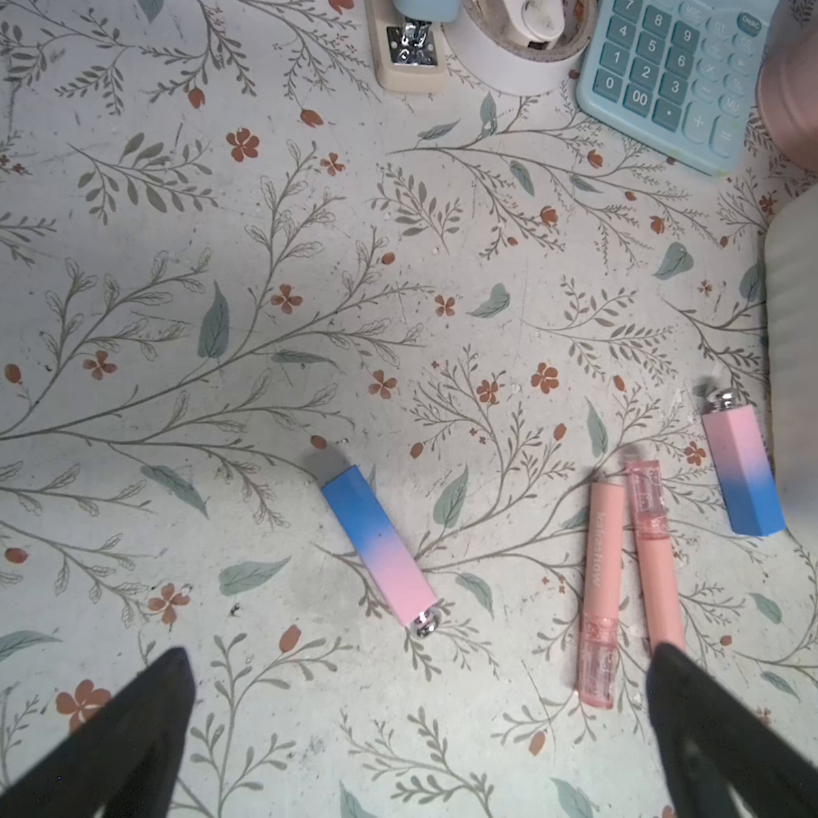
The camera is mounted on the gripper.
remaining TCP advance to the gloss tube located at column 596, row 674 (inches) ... 3.4
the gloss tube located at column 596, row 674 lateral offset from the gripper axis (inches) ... 3.5 right
